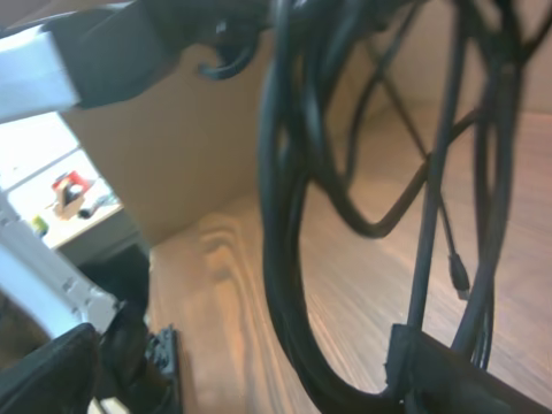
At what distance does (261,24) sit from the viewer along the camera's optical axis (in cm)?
19.3

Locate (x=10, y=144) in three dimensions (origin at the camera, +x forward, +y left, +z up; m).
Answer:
(2.285, 1.724, 0.408)

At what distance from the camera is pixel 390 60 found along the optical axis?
979 millimetres

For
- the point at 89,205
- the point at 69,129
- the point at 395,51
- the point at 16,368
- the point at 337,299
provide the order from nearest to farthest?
the point at 16,368 < the point at 337,299 < the point at 69,129 < the point at 395,51 < the point at 89,205

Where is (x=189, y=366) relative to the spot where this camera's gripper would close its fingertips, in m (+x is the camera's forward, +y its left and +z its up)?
(0.454, 0.123, -0.204)

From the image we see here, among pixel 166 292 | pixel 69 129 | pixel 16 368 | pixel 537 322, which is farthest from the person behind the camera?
pixel 69 129

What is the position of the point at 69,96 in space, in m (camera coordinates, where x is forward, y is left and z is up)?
(0.240, 0.139, 0.075)

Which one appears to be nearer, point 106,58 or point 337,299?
point 106,58

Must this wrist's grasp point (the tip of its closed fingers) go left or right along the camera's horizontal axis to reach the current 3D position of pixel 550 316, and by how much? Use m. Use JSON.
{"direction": "right", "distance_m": 0.276}

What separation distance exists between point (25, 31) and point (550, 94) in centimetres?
76.3

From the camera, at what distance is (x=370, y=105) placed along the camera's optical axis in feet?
3.384

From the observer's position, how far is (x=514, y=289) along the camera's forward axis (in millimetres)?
425

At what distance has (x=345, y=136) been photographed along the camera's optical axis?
1001 mm

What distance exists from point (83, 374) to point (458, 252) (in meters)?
0.507

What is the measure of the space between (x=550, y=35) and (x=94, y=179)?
2183 millimetres

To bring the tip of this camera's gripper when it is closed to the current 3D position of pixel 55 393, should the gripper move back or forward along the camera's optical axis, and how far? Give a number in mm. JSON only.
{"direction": "back", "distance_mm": 23}

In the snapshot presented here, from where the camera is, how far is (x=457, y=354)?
7.7cm

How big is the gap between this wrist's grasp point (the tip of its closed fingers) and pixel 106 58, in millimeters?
212

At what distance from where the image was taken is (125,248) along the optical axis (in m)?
2.372

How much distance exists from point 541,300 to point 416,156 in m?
0.396

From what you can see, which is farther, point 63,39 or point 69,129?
point 69,129

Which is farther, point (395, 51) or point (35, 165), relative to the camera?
point (35, 165)

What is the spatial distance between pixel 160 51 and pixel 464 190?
0.522m

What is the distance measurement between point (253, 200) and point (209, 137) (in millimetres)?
193

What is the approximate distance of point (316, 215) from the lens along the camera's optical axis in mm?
736

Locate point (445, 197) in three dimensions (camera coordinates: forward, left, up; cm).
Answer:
(60.7, -26.6, 1.6)

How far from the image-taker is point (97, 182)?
2.152 m
